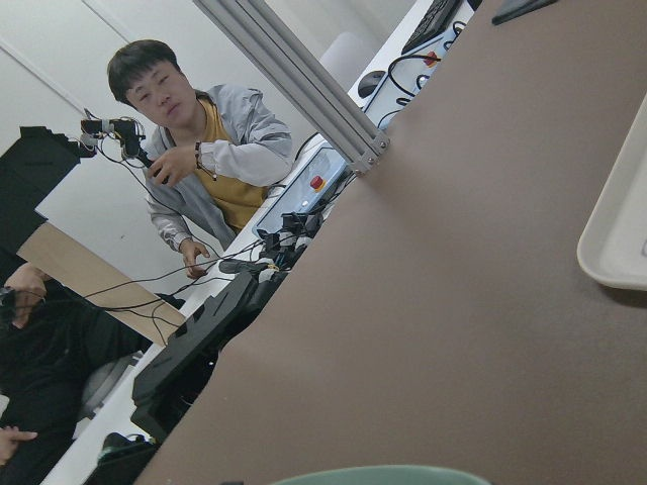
Roughly how far is the spot at pixel (61, 332) from the spot at pixel (172, 403) in the actual scene?
A) 18 centimetres B) 33 centimetres C) 59 centimetres D) 106 centimetres
Answer: D
i need the depth for the spot at pixel (388, 52)
A) 701 centimetres B) 146 centimetres C) 416 centimetres D) 246 centimetres
Answer: B
If I'm looking through this camera, how far away is the spot at pixel (61, 332)?
A) 150 centimetres B) 283 centimetres
Answer: A
Is it the spot at pixel (49, 29) or the spot at pixel (491, 398) that's closer to the camera?
A) the spot at pixel (491, 398) B) the spot at pixel (49, 29)
Answer: A
how far away is the spot at pixel (388, 52) from the spot at pixel (491, 398)
A) 69 centimetres B) 263 centimetres C) 135 centimetres D) 515 centimetres
Answer: C
